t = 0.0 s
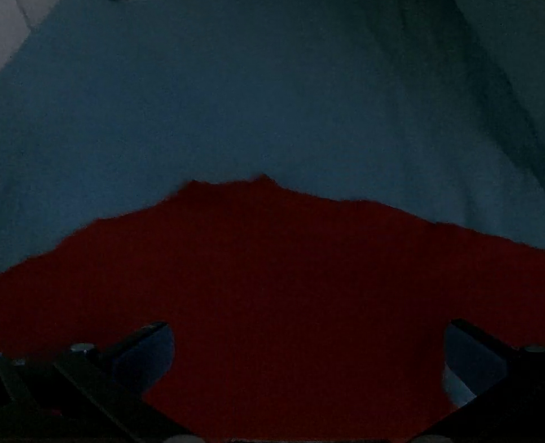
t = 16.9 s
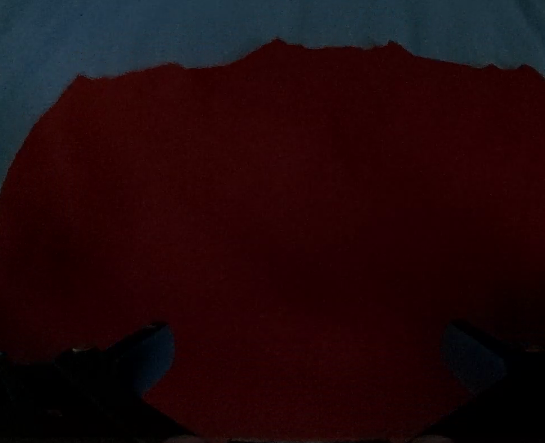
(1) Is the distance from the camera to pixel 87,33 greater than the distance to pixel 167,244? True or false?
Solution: True
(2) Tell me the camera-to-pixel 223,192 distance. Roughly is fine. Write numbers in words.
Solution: Thirty centimetres
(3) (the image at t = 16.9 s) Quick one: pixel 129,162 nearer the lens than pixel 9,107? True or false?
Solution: True
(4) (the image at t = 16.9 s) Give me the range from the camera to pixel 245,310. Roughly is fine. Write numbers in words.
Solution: Twenty-six centimetres
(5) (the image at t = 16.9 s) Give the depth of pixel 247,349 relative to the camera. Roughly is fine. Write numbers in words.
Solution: Twenty-four centimetres
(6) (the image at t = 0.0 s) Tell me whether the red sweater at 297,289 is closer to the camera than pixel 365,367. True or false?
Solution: False
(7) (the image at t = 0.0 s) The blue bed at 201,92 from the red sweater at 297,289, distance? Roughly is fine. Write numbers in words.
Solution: Forty-one centimetres
